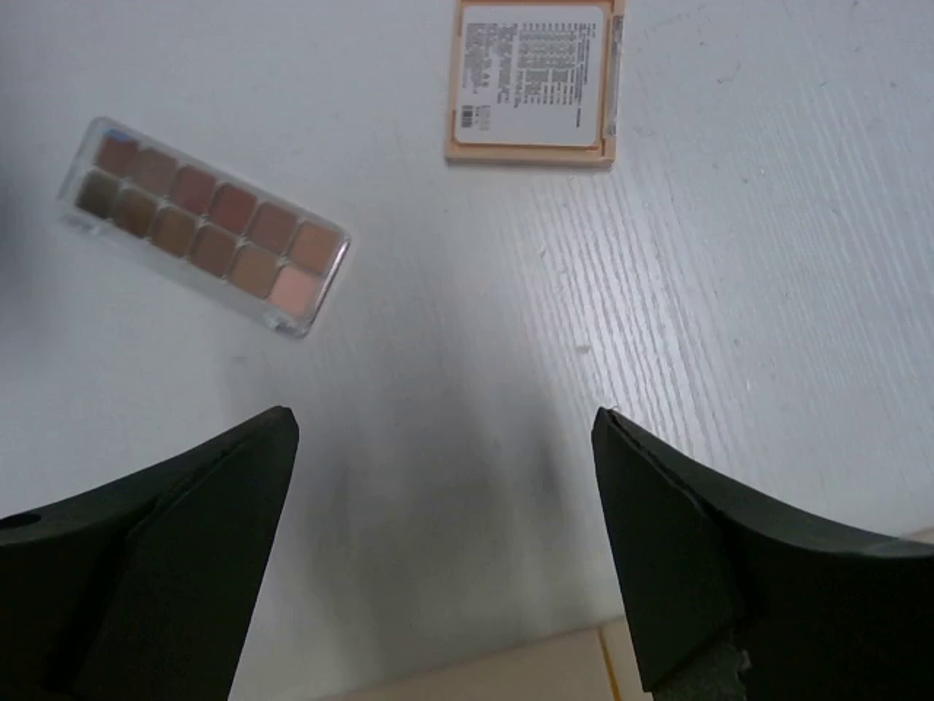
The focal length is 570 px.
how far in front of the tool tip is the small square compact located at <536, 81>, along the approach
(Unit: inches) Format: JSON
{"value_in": 6.0}
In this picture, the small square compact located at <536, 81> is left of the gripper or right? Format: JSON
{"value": "right"}
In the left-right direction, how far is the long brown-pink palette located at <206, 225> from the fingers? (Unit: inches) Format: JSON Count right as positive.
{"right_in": -4.4}
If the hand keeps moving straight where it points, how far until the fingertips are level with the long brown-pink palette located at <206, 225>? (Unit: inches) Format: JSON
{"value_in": 4.9}
